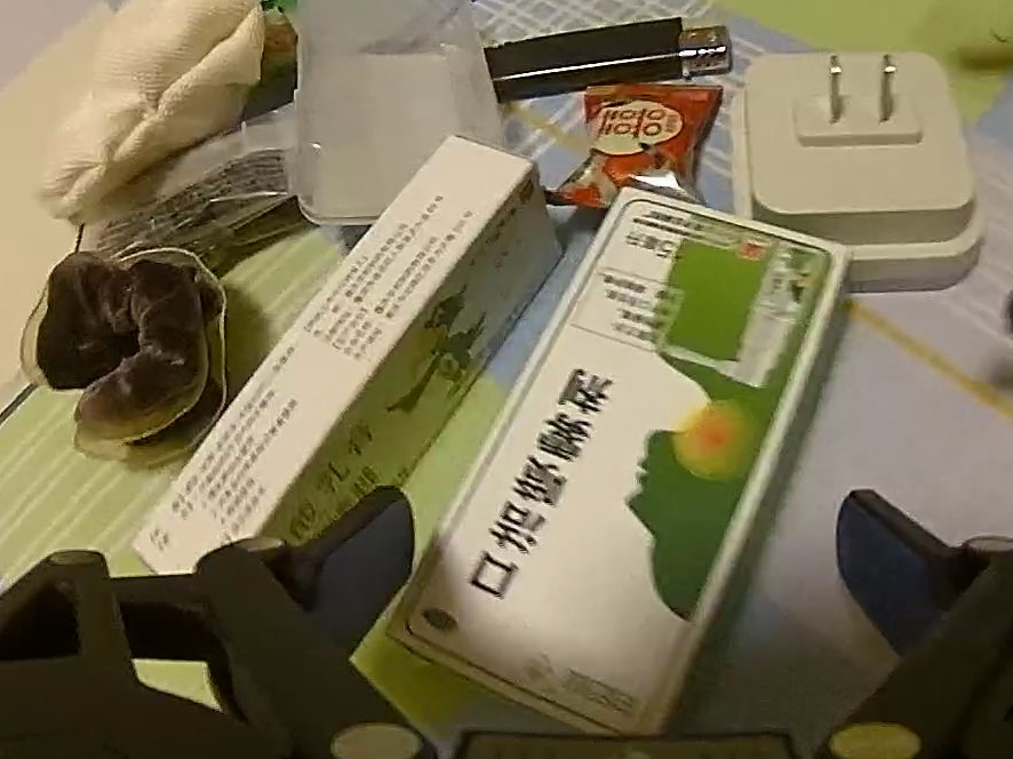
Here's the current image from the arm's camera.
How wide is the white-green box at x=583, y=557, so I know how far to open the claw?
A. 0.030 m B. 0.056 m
B.
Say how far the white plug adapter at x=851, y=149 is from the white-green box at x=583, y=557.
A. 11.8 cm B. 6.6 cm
A.
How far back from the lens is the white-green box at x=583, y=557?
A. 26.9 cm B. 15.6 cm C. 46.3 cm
B.
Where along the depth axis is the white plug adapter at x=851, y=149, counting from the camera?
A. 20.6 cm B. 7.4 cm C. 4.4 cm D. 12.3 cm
A.
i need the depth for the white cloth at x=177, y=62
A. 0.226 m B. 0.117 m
A.
